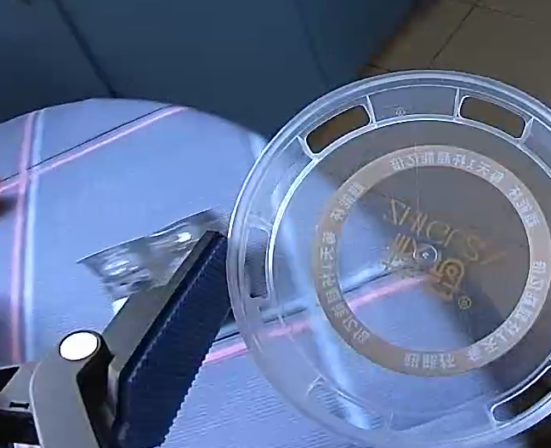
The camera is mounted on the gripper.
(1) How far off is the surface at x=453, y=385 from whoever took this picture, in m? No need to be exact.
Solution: 0.11 meters.
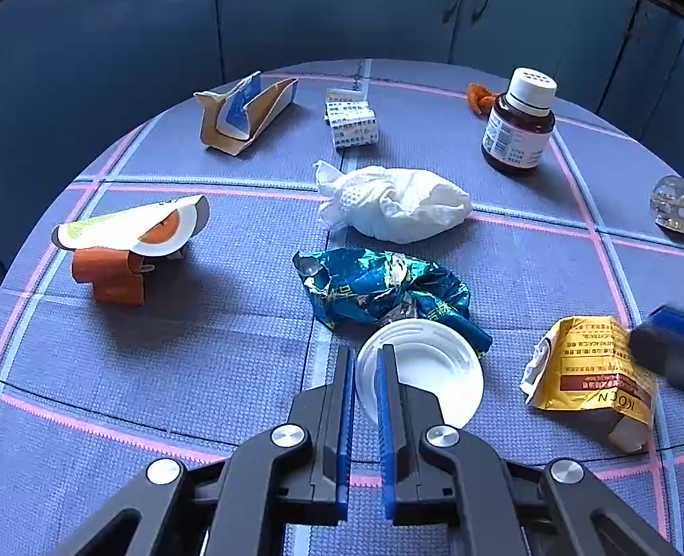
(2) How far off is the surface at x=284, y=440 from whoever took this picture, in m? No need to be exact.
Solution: 0.08 meters.
